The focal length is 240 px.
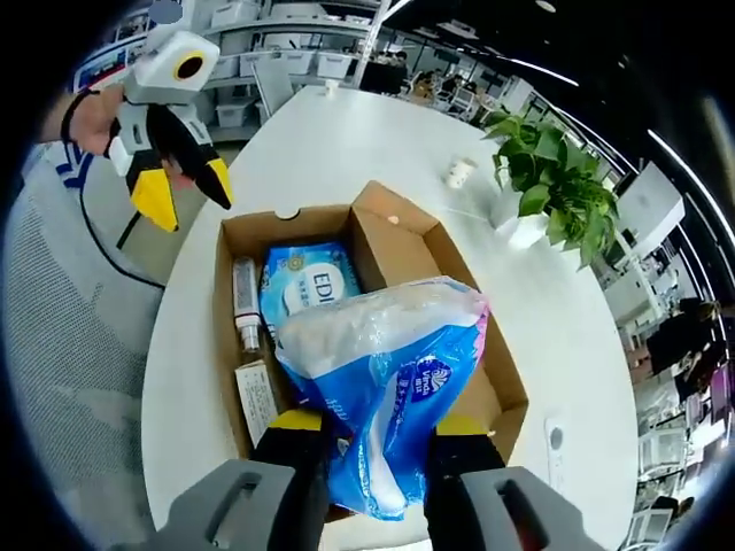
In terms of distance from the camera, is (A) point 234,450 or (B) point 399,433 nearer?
(B) point 399,433

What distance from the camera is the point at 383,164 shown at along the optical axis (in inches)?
20.72

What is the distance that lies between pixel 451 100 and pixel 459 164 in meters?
4.901

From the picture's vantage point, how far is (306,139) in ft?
1.694

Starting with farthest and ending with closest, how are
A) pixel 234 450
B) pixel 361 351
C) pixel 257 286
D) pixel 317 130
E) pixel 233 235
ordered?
pixel 317 130 > pixel 257 286 > pixel 233 235 > pixel 234 450 > pixel 361 351

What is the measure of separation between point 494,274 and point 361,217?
0.294 m

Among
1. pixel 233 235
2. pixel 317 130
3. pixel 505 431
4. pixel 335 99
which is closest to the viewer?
pixel 505 431

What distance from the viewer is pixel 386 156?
55.8 centimetres

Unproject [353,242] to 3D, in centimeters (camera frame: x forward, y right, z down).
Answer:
(28.2, -2.8, -6.2)

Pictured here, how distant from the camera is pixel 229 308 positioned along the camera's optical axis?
0.703ft

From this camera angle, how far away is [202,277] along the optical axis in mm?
263

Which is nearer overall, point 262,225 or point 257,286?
point 262,225

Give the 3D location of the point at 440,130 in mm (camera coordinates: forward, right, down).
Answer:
(884, 284, -744)

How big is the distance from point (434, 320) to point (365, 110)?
102.8 cm

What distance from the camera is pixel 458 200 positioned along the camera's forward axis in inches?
21.11

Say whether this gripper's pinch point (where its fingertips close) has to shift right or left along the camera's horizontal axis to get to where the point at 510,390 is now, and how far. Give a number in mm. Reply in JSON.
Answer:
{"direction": "right", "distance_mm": 159}

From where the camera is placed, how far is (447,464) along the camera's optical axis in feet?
0.202

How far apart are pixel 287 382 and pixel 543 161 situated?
534 mm

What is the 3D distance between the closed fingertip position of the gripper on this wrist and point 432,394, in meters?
0.053

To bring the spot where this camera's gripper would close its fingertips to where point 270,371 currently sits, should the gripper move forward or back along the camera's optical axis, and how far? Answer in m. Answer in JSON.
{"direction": "forward", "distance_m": 0.097}

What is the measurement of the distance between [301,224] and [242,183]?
23.9cm

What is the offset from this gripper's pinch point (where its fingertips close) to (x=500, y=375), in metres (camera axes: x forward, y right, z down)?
(0.145, 0.147, 0.049)

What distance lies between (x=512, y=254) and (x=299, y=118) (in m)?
0.733

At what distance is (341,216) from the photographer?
0.910ft

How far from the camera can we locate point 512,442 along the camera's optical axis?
16.7 cm

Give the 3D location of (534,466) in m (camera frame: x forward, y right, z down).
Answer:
(0.245, 0.243, 0.265)

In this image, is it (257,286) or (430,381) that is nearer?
(430,381)
